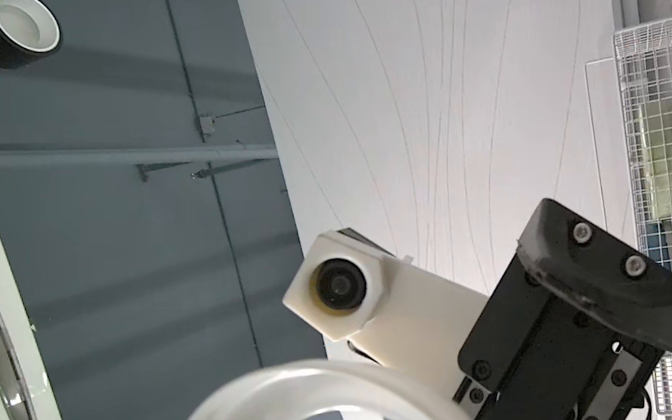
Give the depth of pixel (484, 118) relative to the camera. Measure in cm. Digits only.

64

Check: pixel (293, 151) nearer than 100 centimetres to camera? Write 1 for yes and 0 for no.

1

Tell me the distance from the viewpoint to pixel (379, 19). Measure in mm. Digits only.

705

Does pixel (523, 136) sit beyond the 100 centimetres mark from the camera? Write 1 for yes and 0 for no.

0

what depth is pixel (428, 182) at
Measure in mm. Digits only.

692

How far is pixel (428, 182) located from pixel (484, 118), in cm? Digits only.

11

